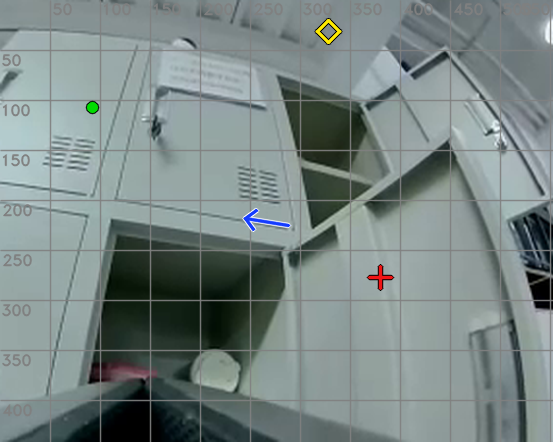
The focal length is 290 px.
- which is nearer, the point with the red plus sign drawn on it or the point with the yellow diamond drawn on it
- The point with the red plus sign drawn on it
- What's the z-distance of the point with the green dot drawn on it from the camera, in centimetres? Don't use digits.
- Forty centimetres
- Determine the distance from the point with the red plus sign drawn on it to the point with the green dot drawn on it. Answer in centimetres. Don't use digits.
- Forty-eight centimetres
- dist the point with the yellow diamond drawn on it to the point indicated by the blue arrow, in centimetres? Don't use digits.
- One hundred sixty-three centimetres
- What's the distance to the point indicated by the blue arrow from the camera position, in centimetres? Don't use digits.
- Forty-three centimetres
